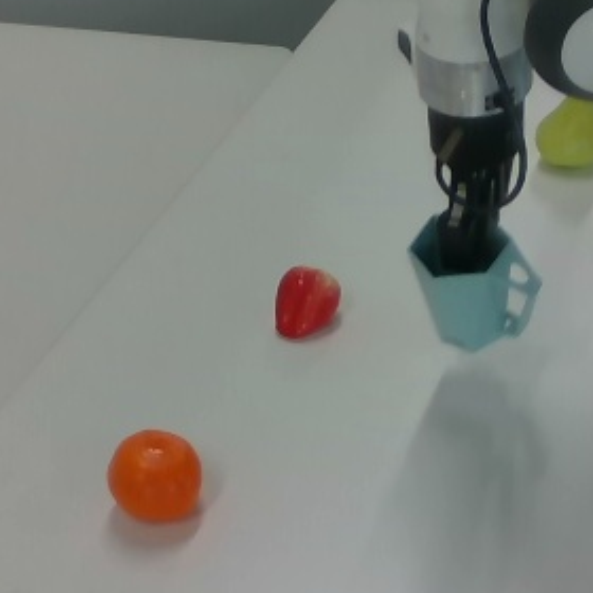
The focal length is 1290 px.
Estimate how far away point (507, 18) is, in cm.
91.8
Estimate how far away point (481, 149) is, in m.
0.994
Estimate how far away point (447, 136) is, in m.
0.997
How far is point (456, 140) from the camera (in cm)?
99.5
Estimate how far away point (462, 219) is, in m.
1.021
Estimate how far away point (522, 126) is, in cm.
100.3
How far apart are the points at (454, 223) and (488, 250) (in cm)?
8.4
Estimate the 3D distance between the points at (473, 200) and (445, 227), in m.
0.031
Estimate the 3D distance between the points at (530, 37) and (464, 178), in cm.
18.5
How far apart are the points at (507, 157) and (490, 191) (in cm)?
4.0
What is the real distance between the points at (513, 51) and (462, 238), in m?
0.166
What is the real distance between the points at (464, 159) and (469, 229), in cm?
5.6
